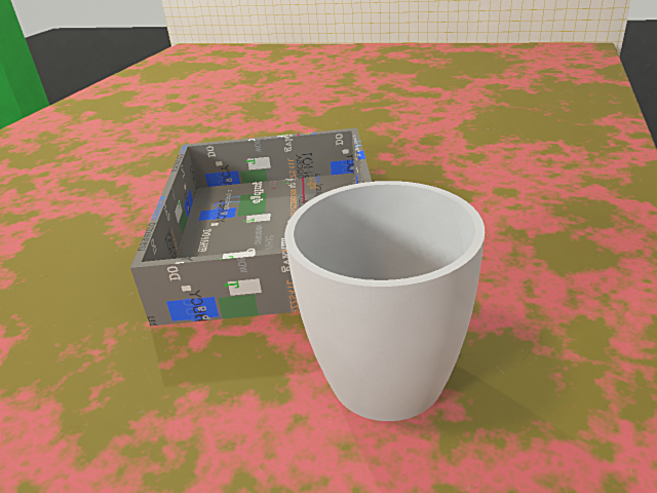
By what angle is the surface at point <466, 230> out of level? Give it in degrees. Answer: Around 89°.
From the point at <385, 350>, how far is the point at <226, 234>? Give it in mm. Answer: Around 212 millimetres.
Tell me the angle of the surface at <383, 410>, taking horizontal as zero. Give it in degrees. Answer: Around 75°.
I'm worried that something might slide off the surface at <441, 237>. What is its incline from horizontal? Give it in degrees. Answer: Around 87°.
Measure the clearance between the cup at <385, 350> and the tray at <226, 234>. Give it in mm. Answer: Around 19 millimetres.
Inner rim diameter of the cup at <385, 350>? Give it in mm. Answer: Around 75 millimetres.
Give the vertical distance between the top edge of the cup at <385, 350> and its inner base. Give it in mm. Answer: Around 86 millimetres.
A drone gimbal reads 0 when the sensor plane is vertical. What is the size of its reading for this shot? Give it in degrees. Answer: Around 33°.
